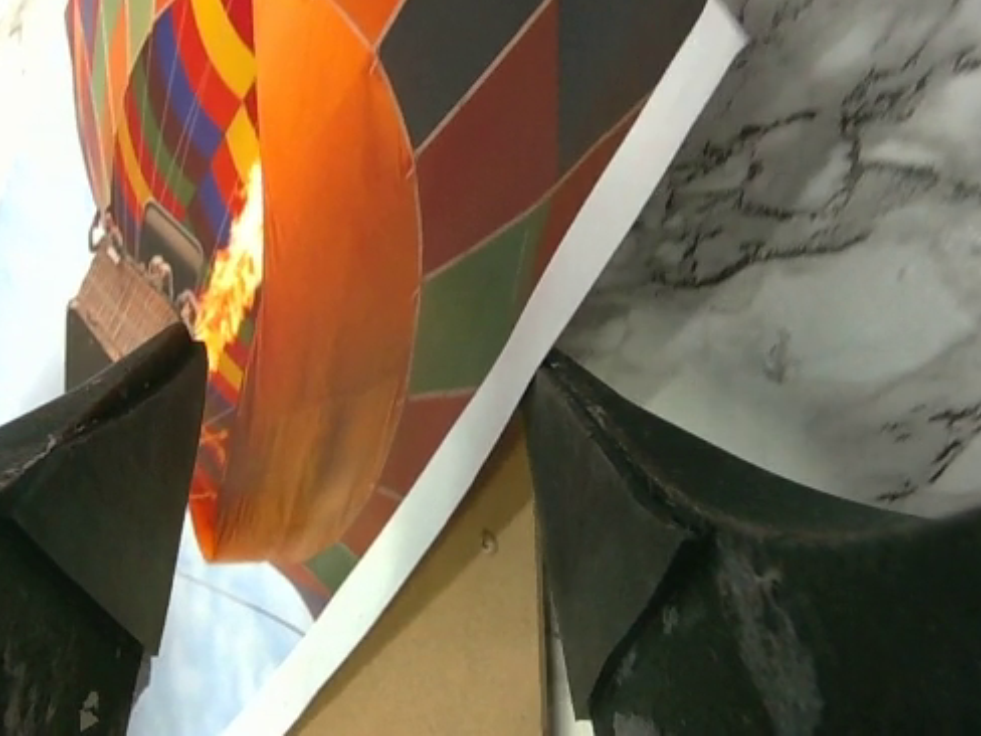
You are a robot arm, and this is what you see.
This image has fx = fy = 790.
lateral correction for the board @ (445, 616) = right
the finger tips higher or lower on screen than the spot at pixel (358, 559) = higher
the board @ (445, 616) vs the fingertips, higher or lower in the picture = lower
